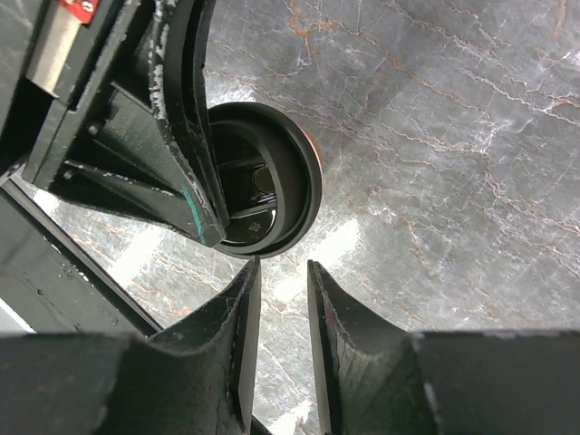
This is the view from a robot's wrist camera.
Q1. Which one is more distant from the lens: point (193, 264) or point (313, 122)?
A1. Point (193, 264).

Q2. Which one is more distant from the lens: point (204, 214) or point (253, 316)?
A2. Point (204, 214).

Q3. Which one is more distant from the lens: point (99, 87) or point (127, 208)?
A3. Point (127, 208).

